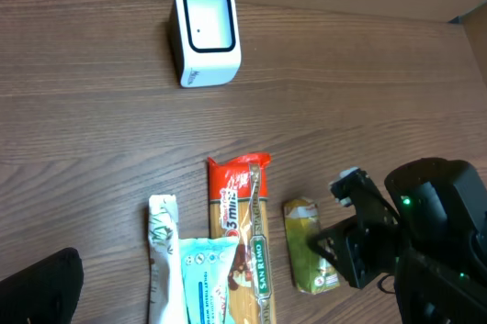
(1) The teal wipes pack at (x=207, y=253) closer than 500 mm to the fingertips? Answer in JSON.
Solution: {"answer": true}
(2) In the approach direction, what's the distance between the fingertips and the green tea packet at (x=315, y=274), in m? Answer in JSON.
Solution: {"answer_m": 0.23}
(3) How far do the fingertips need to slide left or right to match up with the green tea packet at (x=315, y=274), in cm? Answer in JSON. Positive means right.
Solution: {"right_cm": 12}
